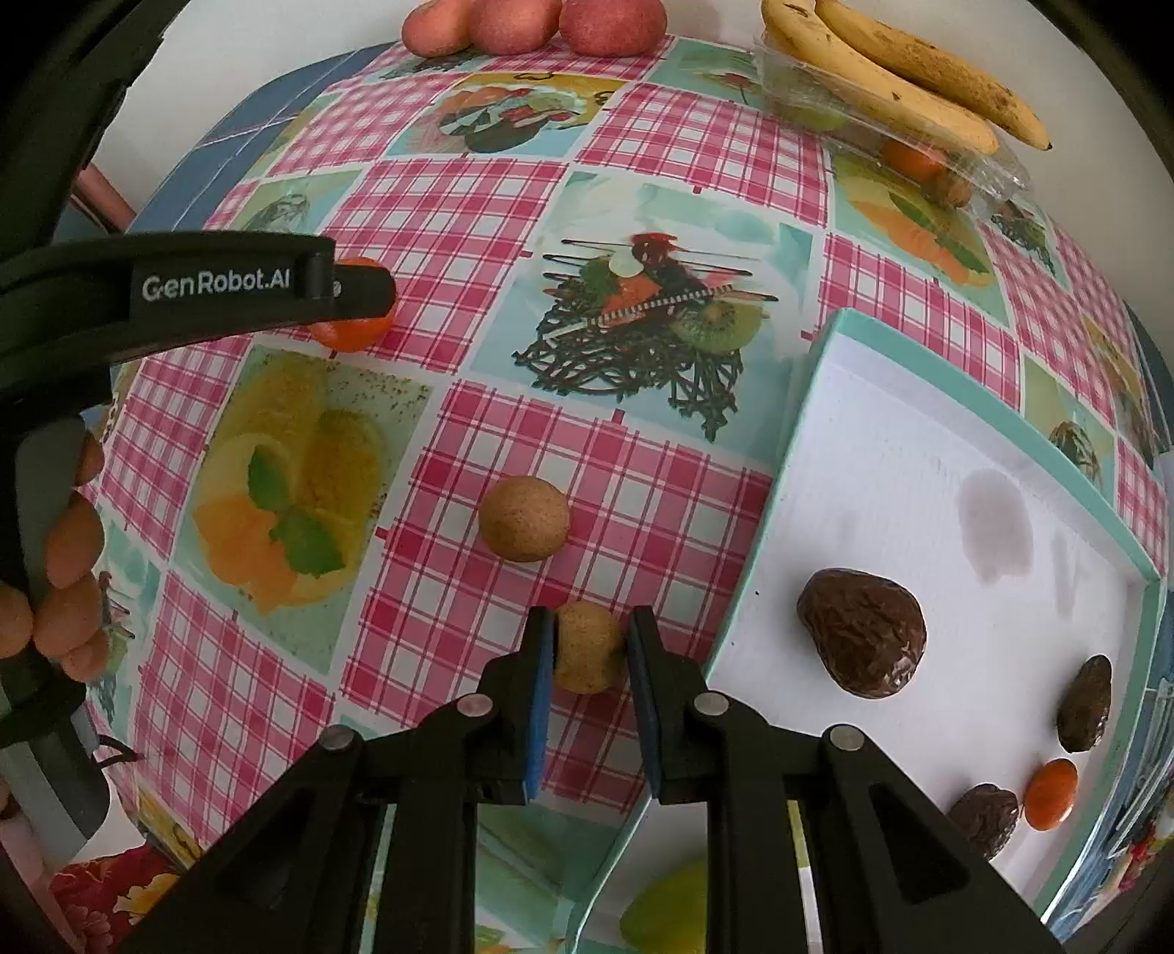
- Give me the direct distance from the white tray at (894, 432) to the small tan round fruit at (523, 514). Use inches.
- 5 in.
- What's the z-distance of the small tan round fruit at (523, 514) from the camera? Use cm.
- 12 cm.
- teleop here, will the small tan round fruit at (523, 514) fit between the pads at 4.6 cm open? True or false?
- True.
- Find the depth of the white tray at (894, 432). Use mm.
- 139 mm.
